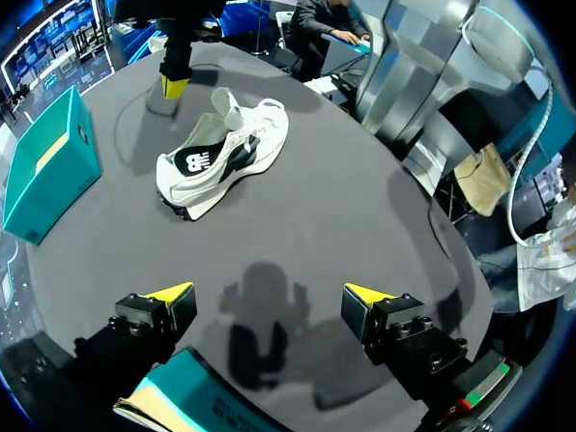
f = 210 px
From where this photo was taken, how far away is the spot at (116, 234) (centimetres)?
28 centimetres
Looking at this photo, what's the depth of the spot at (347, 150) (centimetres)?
44 centimetres
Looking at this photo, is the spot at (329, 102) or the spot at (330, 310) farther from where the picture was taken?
the spot at (329, 102)
